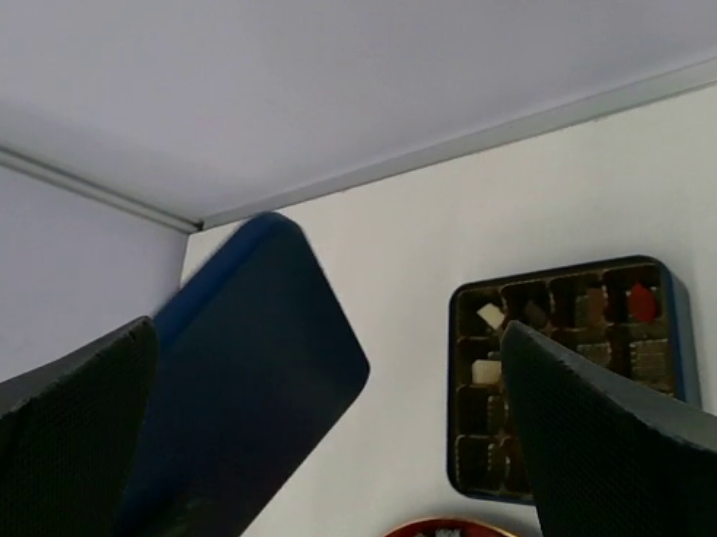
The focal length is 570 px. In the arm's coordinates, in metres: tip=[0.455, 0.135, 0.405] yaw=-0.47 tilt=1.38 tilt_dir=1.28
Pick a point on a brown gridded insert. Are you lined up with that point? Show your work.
Brown gridded insert: at (579, 304)
Where the gripper would land if it went straight down: (697, 463)
Gap right in the image ≈ -0.053 m
Gap up in the image ≈ 0.129 m
Image right, in the arm's axes = (cos(yaw), sin(yaw)) = (cos(-0.47), sin(-0.47)) = (0.892, -0.453)
Image up, in the arm's axes = (-sin(yaw), cos(yaw)) = (0.453, 0.892)
Move = gap right × image right + gap up × image up = -0.053 × (0.892, -0.453) + 0.129 × (0.453, 0.892) = (0.011, 0.139) m
New position = tip + move = (0.455, 0.135) + (0.011, 0.139) = (0.466, 0.274) m
Length of the move = √(0.011² + 0.139²) = 0.139 m
Lined up (within 0.02 m)? 0.139 ≥ 0.02, so no
